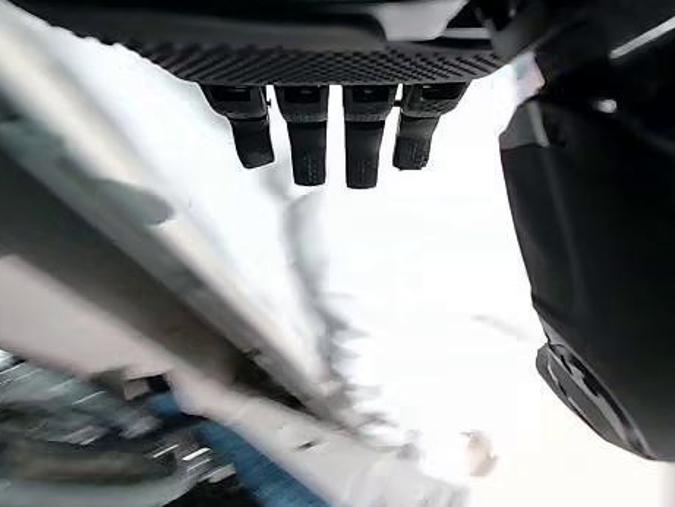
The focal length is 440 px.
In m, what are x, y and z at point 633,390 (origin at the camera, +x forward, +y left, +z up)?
(0.068, -0.046, -0.021)

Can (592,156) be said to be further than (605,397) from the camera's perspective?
No

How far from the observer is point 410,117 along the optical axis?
162mm

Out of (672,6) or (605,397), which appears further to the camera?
(605,397)

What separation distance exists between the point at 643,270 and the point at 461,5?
0.04 meters

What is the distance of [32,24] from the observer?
0.819 feet

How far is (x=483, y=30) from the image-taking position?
0.216 ft

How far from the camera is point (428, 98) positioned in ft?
0.45

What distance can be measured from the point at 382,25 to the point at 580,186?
3.4cm

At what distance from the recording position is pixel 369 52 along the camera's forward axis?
0.234ft

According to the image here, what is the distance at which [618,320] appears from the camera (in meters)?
0.06

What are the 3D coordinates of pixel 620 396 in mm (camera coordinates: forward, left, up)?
(71, -46, -23)

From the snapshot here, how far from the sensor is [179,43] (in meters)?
0.07

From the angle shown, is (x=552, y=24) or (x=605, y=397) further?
(x=605, y=397)

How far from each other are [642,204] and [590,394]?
0.144 feet

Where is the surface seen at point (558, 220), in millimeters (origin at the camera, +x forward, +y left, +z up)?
(62, -32, 5)

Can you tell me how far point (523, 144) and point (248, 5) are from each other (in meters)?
0.04

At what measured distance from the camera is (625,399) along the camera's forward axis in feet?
0.23

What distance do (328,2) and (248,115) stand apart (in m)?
0.10

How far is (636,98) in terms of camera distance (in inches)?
1.93

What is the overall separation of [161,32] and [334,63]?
0.093 ft
